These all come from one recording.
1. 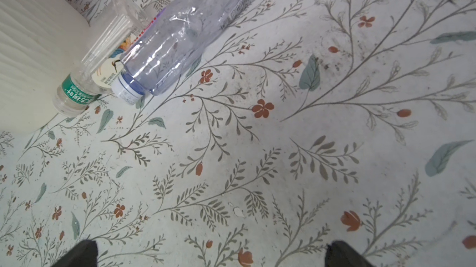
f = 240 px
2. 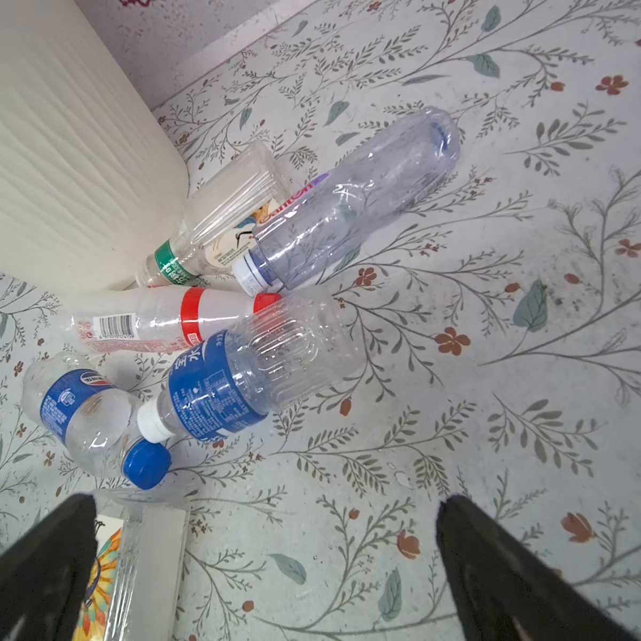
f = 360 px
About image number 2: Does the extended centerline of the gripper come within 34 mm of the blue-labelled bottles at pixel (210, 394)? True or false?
false
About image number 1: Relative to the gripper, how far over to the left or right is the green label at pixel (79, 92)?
Roughly 167 mm left.
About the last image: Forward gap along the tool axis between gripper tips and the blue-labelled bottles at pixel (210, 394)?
117 mm forward.
